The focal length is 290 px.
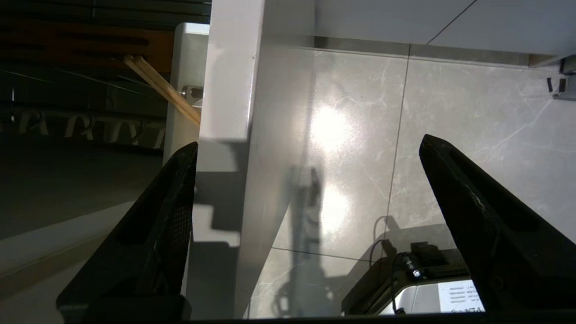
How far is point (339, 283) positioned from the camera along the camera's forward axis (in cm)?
87.1

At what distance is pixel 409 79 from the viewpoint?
0.79 meters

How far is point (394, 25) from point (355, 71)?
23.3cm

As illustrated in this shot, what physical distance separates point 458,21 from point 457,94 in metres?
0.33

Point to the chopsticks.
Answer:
[163,87]

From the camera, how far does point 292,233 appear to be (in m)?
0.85

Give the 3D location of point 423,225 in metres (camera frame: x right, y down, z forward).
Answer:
(0.391, 0.164, 0.825)

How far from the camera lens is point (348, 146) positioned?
0.82m

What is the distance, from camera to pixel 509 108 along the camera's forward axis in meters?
0.78

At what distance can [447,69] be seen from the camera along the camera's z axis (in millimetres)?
780

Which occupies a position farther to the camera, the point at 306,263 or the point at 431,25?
the point at 306,263

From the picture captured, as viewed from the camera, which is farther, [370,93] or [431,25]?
[370,93]

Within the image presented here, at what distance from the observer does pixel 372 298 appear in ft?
2.38

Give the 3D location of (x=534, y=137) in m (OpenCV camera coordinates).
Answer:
(0.673, -0.082, 0.778)

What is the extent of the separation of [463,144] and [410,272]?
1.289 ft

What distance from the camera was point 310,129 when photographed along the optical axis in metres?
0.83

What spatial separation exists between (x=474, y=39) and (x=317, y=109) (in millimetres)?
391
